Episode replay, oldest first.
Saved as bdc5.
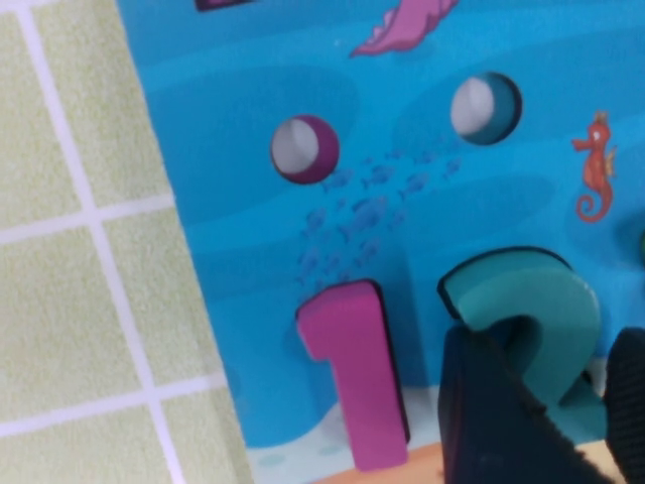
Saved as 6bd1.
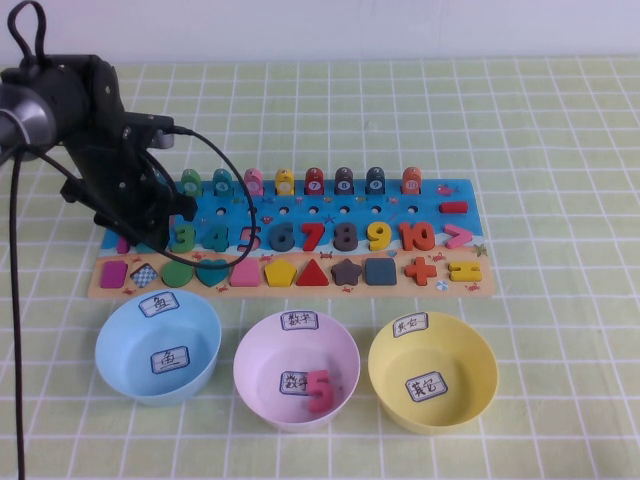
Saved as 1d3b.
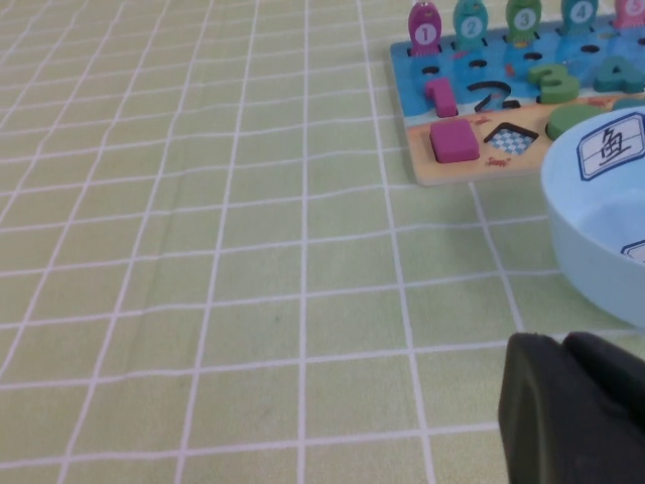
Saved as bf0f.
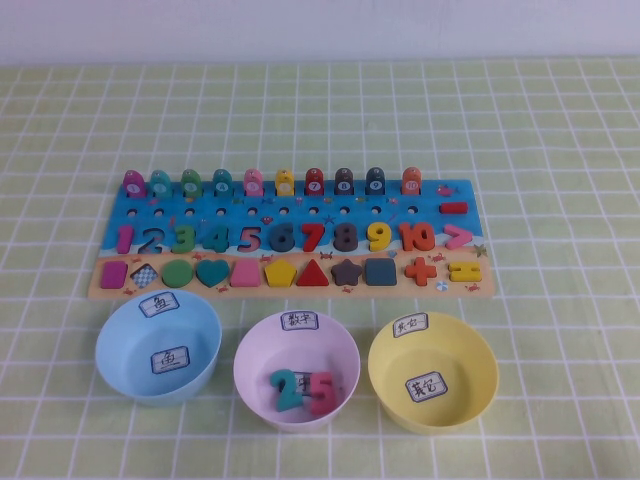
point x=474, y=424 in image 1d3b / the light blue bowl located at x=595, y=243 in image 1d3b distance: 3.2 in
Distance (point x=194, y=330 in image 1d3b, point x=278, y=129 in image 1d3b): 6.8 in
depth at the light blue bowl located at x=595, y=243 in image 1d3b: 9.1 in
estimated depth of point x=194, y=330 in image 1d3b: 11.4 in
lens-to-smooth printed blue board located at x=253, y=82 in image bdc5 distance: 4.3 in
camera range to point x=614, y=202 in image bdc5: 4.5 in
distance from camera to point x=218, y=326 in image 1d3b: 11.3 in
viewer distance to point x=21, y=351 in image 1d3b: 11.6 in
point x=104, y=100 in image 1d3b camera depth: 18.8 in
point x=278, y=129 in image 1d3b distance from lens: 16.2 in
